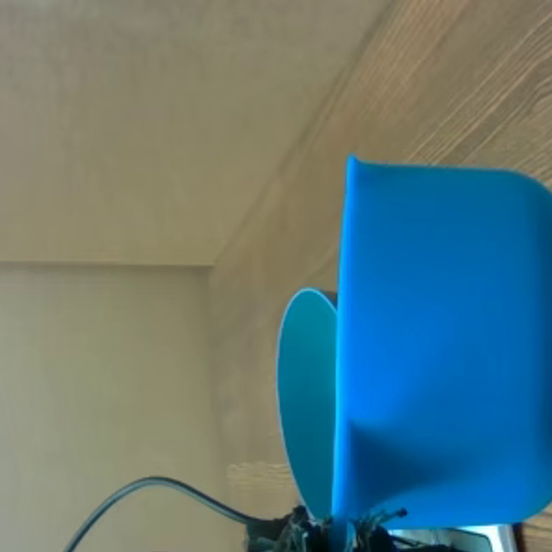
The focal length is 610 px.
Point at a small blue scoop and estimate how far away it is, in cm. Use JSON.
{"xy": [463, 286], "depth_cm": 9.4}
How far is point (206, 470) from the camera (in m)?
1.169
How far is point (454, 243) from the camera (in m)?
0.096
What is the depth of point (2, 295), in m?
1.004
